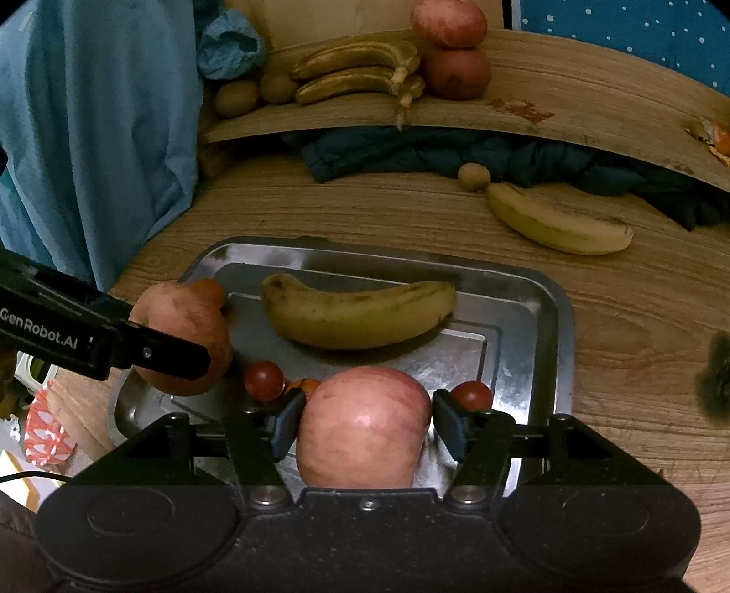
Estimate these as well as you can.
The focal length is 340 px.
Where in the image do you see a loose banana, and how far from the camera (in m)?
(556, 224), 0.209 m
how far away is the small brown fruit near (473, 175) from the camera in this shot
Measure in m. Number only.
0.270
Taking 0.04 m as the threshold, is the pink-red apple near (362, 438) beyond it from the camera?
yep
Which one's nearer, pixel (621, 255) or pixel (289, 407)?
pixel (289, 407)
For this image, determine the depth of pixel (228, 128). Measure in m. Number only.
0.333
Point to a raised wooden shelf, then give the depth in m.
(570, 105), 0.244 m
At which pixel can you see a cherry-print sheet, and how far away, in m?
cherry-print sheet not visible
